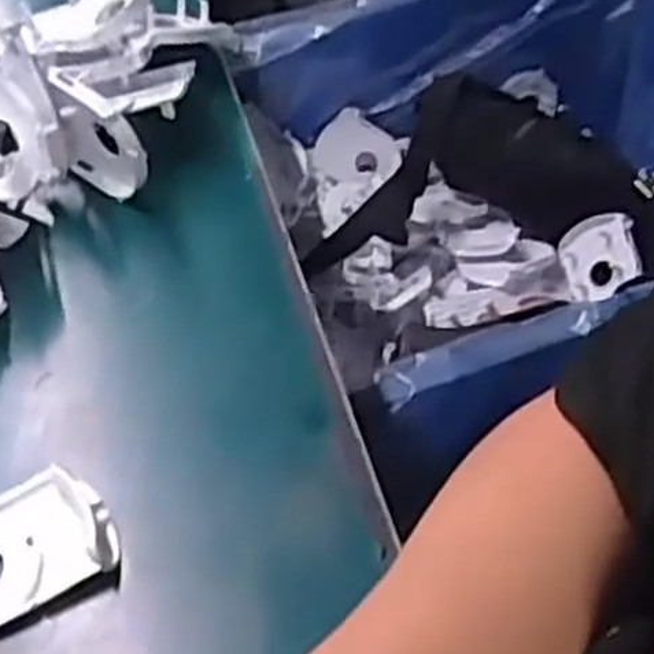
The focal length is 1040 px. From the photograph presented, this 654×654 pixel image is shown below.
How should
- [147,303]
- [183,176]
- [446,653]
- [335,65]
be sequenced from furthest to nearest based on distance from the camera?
[335,65] → [183,176] → [147,303] → [446,653]

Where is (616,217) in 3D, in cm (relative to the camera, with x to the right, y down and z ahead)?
(24.1, -9.0, 89.1)

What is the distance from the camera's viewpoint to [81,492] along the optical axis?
456 millimetres

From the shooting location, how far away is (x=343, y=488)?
1.537 ft

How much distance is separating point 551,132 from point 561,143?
18mm

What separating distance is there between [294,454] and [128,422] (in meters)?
0.080

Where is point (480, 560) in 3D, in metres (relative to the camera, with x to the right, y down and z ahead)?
(0.049, 0.075, 0.335)

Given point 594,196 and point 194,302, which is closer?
point 194,302

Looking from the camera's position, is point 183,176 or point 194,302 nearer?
point 194,302

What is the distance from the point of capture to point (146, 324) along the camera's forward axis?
20.71 inches

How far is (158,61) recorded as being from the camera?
2.066ft

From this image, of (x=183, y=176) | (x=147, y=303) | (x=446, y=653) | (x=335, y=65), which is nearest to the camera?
(x=446, y=653)

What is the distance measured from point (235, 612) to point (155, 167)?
257 millimetres

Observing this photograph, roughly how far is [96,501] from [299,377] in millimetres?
112

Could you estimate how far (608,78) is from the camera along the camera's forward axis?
99.3 cm

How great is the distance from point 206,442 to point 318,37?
512 millimetres

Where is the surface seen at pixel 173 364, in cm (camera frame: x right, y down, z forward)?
(-7.5, 1.8, 50.8)

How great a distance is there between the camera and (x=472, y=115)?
899 mm

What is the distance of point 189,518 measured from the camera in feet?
1.519

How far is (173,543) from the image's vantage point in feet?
1.497

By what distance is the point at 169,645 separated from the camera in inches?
16.95

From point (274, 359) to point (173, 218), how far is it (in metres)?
0.113
